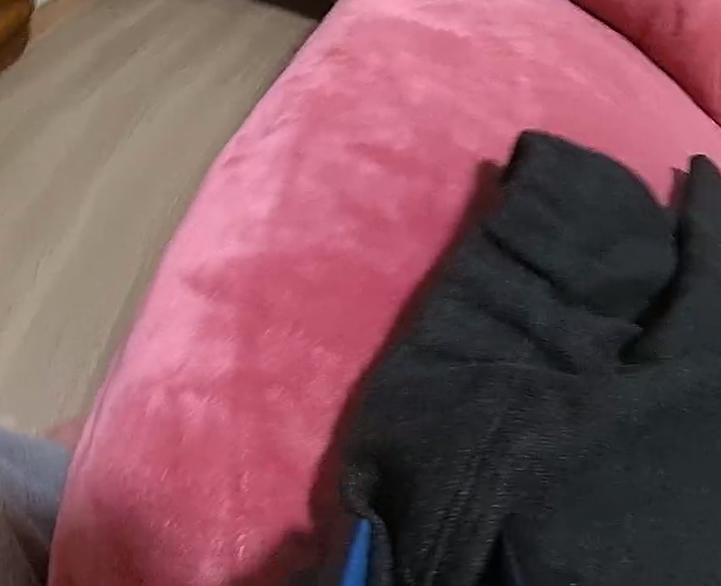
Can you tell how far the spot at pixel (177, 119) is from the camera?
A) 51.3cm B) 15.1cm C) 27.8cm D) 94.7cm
D)
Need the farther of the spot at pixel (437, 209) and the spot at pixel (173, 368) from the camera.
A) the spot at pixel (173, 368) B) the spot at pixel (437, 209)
B)
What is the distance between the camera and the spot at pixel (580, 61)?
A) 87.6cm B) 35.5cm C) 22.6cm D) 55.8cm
D)
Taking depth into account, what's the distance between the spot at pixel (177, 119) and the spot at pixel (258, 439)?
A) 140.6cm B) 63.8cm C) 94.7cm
C)
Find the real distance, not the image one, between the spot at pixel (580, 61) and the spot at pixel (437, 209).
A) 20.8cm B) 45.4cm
B)
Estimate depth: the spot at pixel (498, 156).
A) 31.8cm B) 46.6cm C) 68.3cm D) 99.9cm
A)
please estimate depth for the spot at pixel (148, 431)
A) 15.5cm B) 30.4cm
A)
